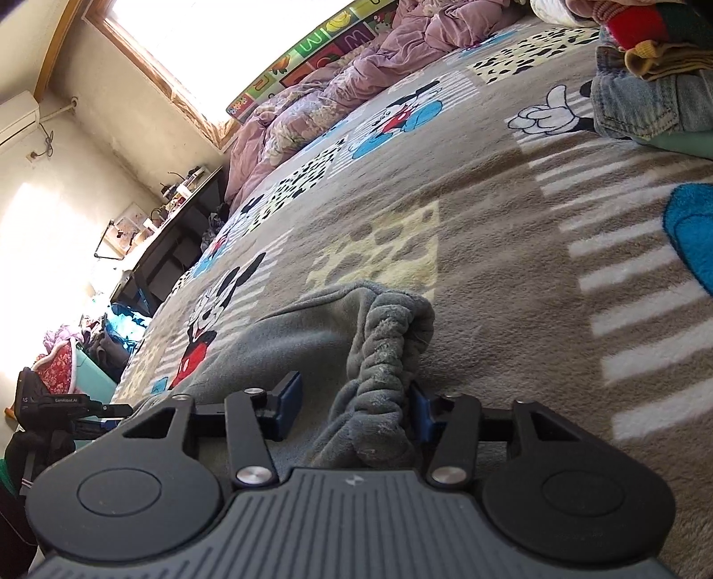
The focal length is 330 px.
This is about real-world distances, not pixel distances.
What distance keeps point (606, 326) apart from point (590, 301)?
1.6 cm

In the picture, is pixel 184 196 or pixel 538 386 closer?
pixel 538 386

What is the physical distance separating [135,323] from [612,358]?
5.365 ft

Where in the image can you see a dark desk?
[178,223]

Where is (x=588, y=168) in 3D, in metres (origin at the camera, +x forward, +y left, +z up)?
(0.162, -0.153, 0.086)

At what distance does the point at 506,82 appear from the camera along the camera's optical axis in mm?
351

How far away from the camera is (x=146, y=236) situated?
1.725 meters

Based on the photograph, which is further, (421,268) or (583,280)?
(421,268)

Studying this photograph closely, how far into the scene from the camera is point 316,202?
46.3 centimetres

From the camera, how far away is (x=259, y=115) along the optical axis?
1.366 metres

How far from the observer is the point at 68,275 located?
1.404 metres

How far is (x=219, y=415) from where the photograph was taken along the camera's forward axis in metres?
0.085

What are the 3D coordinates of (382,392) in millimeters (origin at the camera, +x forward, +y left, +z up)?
(113, -10, -32)

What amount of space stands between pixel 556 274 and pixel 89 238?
7.499 ft

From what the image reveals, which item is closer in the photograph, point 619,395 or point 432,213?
point 619,395

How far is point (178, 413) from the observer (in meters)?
0.076

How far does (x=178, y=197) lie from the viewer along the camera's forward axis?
1648 mm

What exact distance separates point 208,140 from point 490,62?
1.727 metres
